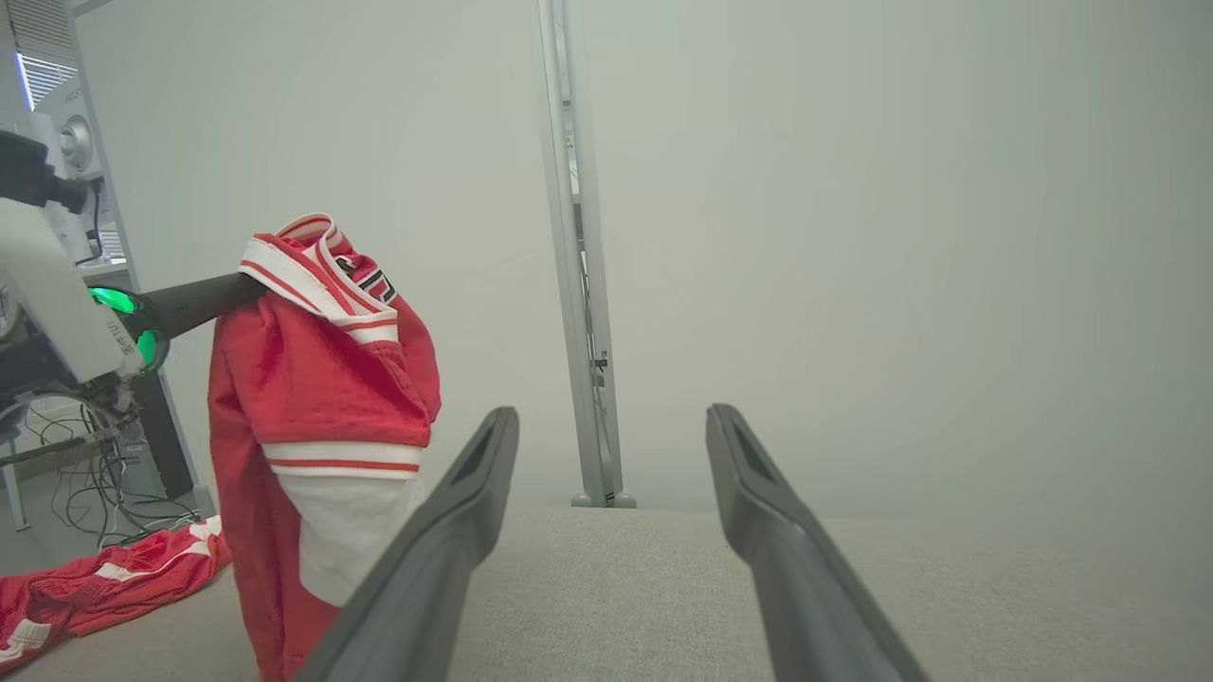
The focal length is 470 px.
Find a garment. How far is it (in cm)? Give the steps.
Position in the image: (323, 379)
Edge pixels: (210, 453), (429, 440)
Apparent span = √((429 − 210)² + (453 − 440)²) = 219 px
Real span ≈ 11.7 cm
Distance from the camera = focal length × real span ÷ apparent span = 470 × 11.7 ÷ 219 = 25.1 cm
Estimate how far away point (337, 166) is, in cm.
80.0
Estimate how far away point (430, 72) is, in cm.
72.5
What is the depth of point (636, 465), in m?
0.824
